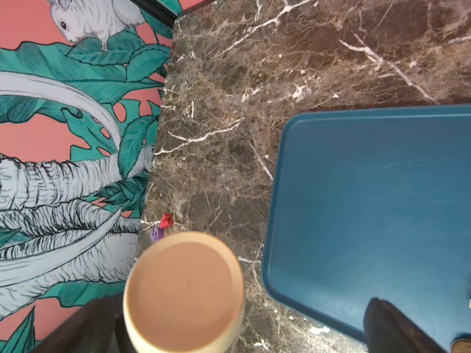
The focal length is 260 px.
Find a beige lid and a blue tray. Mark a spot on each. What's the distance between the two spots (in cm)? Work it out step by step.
Beige lid: at (184, 284), depth ≈ 17.5 cm
Blue tray: at (389, 207), depth ≈ 32.6 cm
Gap across the image ≈ 22.3 cm
Depth gap = 32.6 - 17.5 = 15.1 cm
Distance = √(gap across the image² + depth gap²) = √(22.3² + 15.1²) = 26.9 cm
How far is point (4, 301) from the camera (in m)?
0.50
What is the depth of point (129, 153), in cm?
68.9
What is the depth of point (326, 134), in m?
0.39
